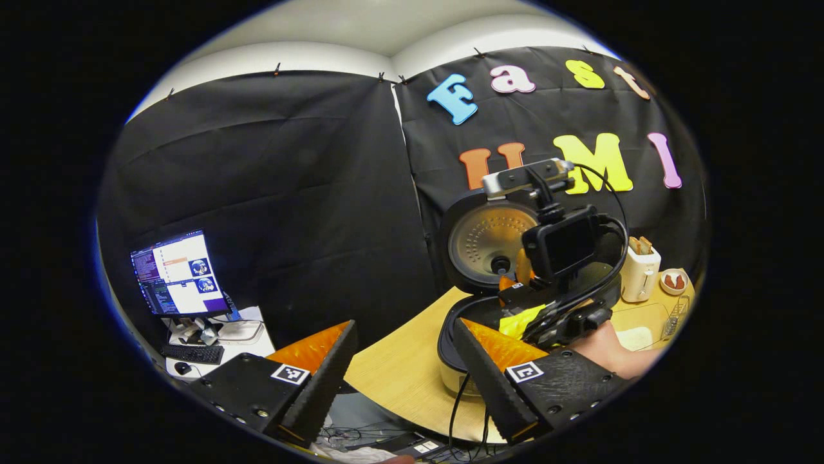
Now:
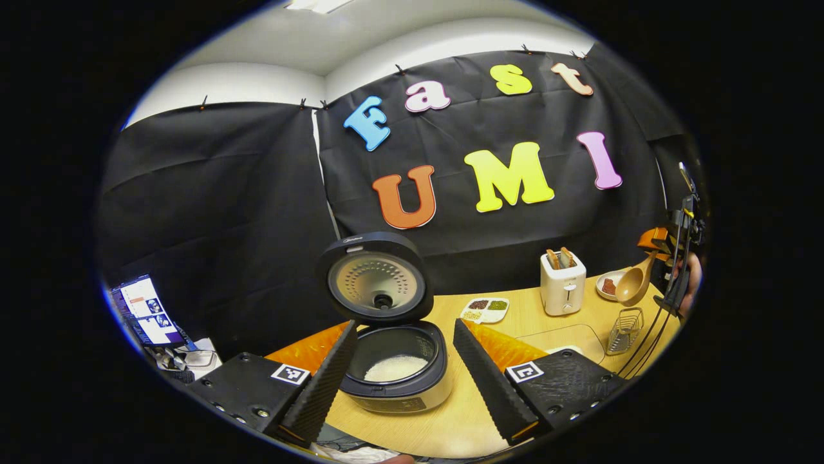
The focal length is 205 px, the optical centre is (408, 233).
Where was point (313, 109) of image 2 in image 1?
[391, 83]
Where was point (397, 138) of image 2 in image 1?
[485, 115]
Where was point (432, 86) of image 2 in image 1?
[515, 70]
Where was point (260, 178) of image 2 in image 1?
[342, 141]
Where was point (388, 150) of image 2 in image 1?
[476, 125]
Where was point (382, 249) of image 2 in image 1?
[524, 202]
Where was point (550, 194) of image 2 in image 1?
[629, 185]
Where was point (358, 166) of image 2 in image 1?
[444, 138]
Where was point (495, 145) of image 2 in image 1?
[581, 132]
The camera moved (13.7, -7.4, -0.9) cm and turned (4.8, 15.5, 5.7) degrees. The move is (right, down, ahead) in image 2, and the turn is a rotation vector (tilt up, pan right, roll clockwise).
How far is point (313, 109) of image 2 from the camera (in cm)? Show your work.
Match in image 1: (391, 83)
Lens distortion: too large to triangulate
Estimated depth ≈ 100.6 cm
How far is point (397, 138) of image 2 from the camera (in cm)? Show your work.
Match in image 1: (485, 115)
Lens distortion: too large to triangulate
Estimated depth ≈ 91.8 cm
